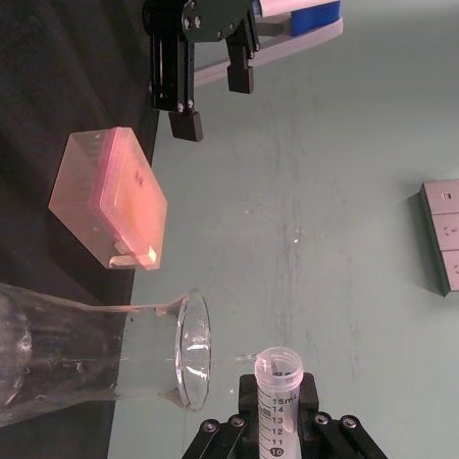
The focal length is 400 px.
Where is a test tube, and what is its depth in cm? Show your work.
Pixel: (278, 366)
Edges: (258, 407), (297, 407)
Size in pixels = 297 - 258 = 39 px
True size ≈ 1.4 cm
Depth = focal length * true size / size in pixels = 400 * 1.4 / 39 = 14.4 cm
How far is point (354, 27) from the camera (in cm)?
115.5
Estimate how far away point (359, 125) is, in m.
0.986
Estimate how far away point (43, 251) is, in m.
0.303
